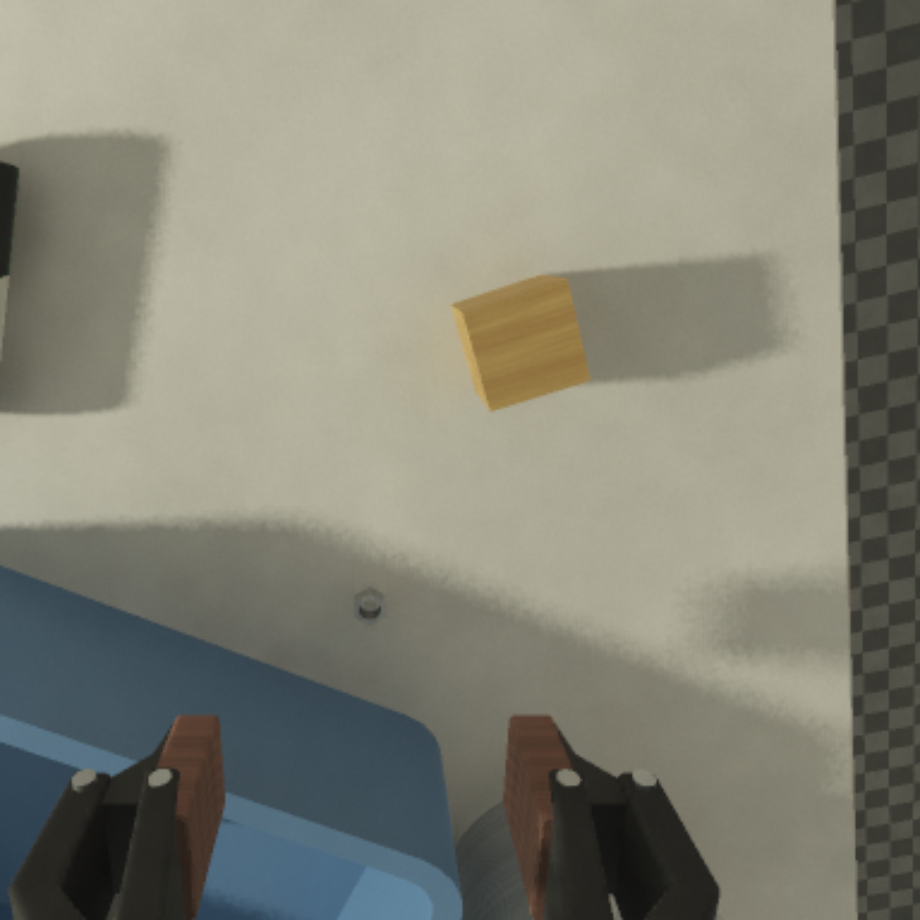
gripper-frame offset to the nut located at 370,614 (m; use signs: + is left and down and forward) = [0.00, 0.00, 0.06]
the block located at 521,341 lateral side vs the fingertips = right
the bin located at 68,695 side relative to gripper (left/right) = left
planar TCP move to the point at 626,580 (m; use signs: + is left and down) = [-0.08, -0.01]
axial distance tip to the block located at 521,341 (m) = 0.04
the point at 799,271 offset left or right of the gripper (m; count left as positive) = -0.12
